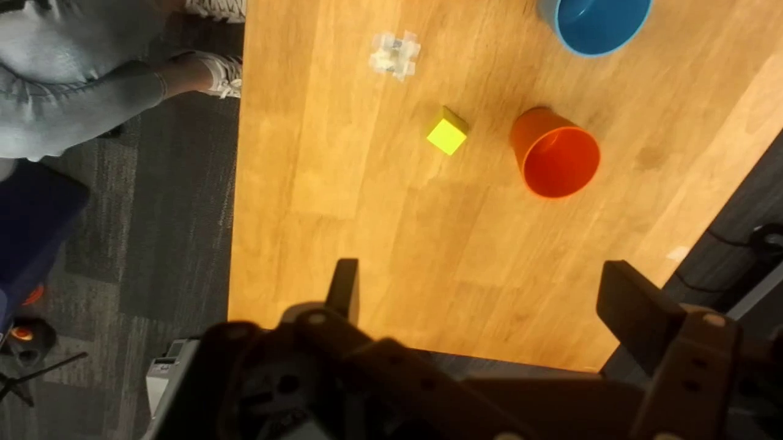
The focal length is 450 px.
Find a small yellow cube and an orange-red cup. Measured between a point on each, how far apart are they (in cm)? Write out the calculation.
Small yellow cube: at (448, 133), depth ≈ 47.0 cm
Orange-red cup: at (554, 156), depth ≈ 49.6 cm
Offset across the image ≈ 12.3 cm
Depth offset = 49.6 − 47.0 = 2.6 cm
Distance = √(offset across the image² + depth offset²) = √(12.3² + 2.6²) = 12.6 cm
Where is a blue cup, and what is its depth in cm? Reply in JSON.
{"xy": [596, 24], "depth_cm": 40.7}
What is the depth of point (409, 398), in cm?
8.1
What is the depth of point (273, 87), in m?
0.466
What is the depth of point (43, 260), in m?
1.229
